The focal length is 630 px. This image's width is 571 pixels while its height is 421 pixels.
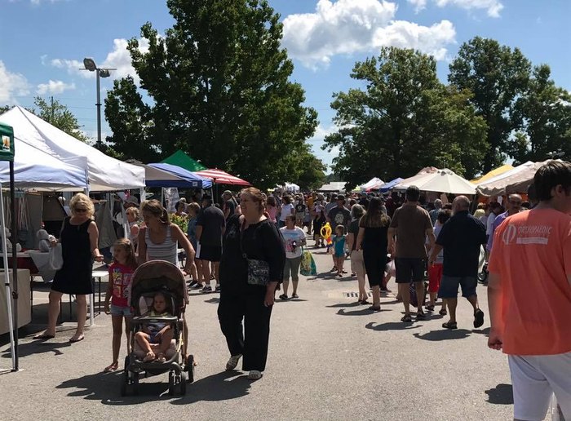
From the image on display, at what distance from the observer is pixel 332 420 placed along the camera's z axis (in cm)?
494

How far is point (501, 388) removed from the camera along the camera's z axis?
581cm

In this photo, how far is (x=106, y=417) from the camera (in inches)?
198

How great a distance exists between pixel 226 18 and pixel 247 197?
87.0ft

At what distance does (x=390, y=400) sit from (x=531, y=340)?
2.53 meters

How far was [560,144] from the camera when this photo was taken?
65375 mm

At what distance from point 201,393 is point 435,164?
4250 centimetres

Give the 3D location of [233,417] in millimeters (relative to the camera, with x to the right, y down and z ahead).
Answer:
(-415, 1659, 5031)

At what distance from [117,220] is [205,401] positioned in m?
12.0

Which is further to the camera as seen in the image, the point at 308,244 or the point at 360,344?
the point at 308,244

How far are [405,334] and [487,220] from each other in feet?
20.0

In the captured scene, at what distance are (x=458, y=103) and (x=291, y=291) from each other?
156ft

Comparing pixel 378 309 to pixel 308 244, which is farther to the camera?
pixel 308 244

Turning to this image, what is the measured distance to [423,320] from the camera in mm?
9516

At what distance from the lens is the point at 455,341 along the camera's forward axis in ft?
26.0

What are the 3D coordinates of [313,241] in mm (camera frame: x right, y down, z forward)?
(1178, 1314, 26250)

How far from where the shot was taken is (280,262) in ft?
20.4

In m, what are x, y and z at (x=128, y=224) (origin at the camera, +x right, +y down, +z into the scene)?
(-3.24, 0.29, 12.95)

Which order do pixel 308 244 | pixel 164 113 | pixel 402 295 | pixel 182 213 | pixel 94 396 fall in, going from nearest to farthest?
pixel 94 396, pixel 402 295, pixel 182 213, pixel 308 244, pixel 164 113

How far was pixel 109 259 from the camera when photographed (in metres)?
14.1

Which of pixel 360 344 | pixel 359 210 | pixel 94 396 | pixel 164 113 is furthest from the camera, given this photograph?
pixel 164 113

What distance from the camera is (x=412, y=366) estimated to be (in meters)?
6.61

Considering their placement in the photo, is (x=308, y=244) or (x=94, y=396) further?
(x=308, y=244)
